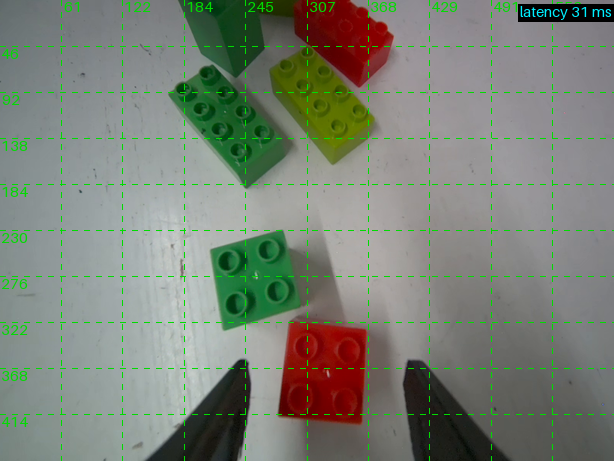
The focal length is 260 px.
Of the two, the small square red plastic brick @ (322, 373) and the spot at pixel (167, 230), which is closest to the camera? the small square red plastic brick @ (322, 373)
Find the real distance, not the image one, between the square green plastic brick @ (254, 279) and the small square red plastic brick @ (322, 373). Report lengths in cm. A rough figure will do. 5 centimeters
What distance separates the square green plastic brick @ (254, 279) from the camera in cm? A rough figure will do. 11 centimeters
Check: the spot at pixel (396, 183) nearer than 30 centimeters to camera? yes
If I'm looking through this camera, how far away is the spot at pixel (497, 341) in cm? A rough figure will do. 14 centimeters
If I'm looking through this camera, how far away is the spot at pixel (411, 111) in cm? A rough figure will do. 18 centimeters
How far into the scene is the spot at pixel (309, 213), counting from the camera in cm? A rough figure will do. 16 centimeters
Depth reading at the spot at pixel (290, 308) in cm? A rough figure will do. 11 centimeters
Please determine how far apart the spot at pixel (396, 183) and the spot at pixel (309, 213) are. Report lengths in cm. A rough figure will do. 6 centimeters
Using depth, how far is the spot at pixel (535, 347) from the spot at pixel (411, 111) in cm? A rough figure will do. 15 centimeters
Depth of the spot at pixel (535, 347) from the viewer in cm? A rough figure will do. 14 centimeters
